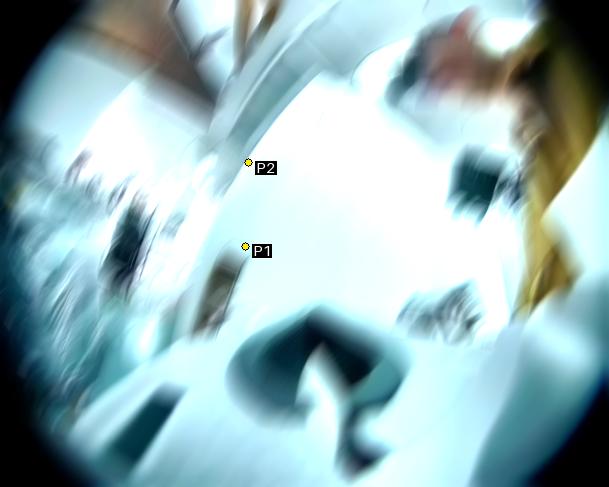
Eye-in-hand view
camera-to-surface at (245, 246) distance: 0.362 m
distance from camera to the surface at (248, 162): 0.377 m
